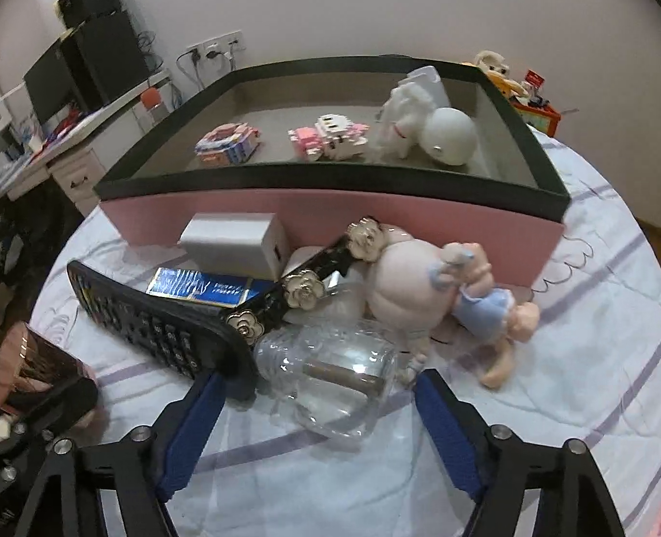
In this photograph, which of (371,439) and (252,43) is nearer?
(371,439)

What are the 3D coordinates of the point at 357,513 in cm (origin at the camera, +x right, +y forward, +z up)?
(1.1, 8.3, -9.0)

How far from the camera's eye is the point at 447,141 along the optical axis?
0.18 metres

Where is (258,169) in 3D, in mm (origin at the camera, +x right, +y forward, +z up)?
(-32, 128, 46)

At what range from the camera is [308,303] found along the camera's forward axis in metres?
0.11

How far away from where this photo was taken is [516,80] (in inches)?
31.10

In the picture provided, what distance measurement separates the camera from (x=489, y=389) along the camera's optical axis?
10.8 centimetres

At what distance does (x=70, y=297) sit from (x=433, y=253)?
0.26 metres

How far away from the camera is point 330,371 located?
98 millimetres

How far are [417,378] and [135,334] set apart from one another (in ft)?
0.44

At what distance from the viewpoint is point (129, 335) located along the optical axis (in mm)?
129

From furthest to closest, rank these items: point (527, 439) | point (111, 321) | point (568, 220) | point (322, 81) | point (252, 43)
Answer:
point (252, 43), point (322, 81), point (568, 220), point (111, 321), point (527, 439)

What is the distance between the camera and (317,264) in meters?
0.11

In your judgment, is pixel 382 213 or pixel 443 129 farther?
pixel 443 129

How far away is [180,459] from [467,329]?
127mm

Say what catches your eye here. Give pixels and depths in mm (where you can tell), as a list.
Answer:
- blue packet [198,285]: 148 mm
- white charger block [232,245]: 135 mm
- doll [421,279]: 106 mm
- jar [34,365]
- black remote [155,322]: 111 mm
- clear glass bottle [329,365]

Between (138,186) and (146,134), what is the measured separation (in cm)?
8.7

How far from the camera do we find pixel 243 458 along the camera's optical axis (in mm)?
101
